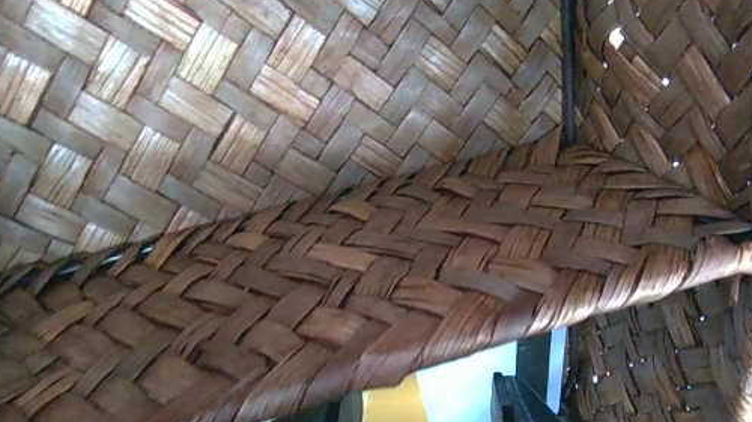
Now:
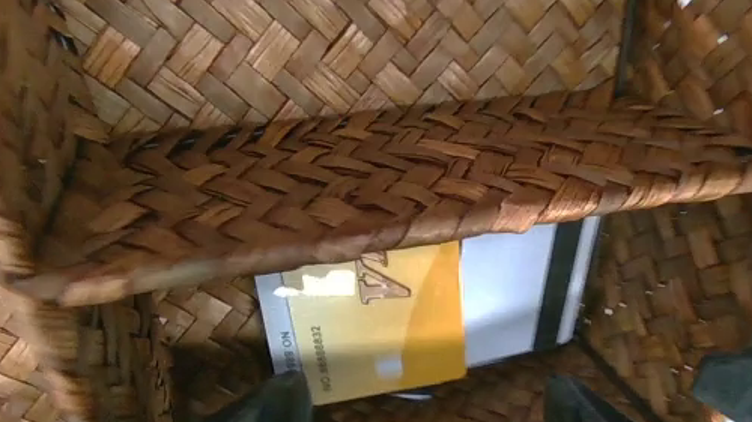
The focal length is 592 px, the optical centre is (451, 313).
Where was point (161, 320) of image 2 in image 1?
out of view
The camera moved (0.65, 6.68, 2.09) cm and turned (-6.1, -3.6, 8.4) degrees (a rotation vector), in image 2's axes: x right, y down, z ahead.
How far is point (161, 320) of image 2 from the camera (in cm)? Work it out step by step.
In image 1: out of view, so can't triangulate
Estimated depth ≈ 17.3 cm
